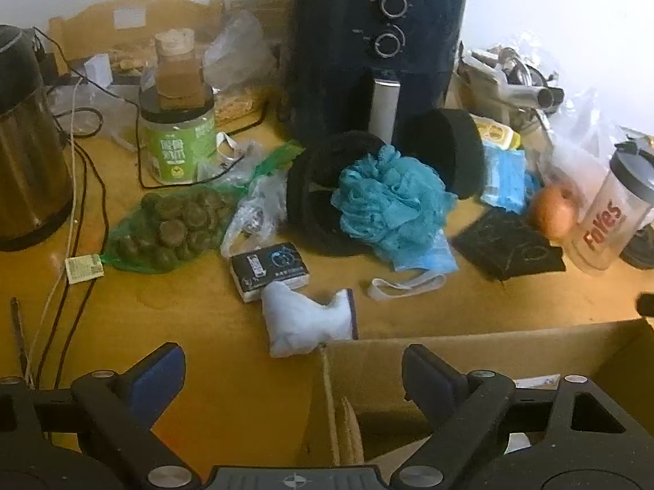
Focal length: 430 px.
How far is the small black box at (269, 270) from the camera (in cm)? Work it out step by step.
Actual size ≈ 7.3 cm
Edges: (235, 280), (302, 262)
Size in the image = √((302 - 235)² + (280 - 262)²) = 69 px
Depth = focal length · actual size / size in the image = 430 · 7.3 / 69 = 45.5 cm
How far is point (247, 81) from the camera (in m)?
0.699
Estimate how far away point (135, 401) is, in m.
0.103
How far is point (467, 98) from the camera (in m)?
0.677
